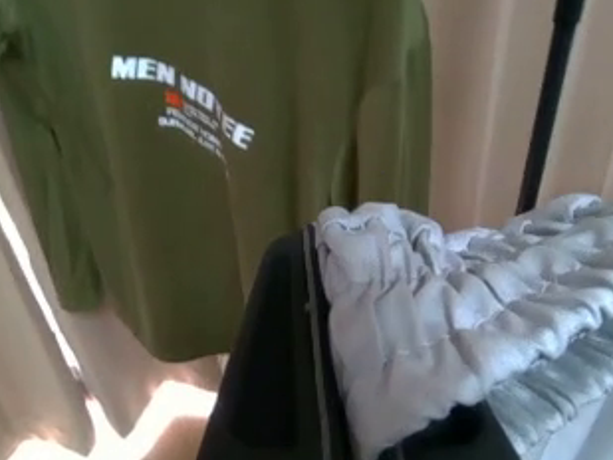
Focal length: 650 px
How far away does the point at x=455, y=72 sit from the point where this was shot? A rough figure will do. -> Around 93 cm.
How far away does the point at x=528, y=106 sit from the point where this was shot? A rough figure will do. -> Around 104 cm.
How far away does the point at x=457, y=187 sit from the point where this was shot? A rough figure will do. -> Around 107 cm.
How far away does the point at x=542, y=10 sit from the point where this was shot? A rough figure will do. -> Around 94 cm.
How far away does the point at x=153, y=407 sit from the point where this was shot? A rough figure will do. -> Around 106 cm.
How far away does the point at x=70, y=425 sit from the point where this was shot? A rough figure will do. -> Around 98 cm.
